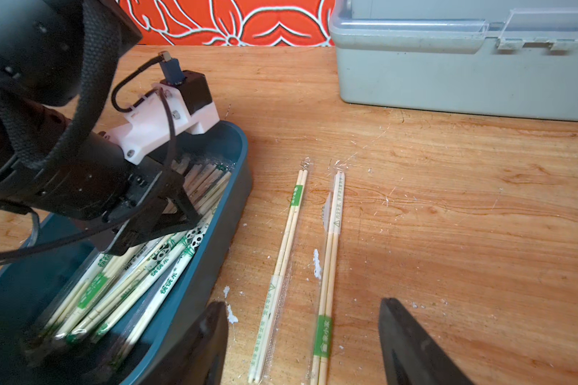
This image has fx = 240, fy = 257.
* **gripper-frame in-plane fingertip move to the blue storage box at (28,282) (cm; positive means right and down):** -24.4, 8.8
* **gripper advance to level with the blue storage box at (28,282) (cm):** 8.7
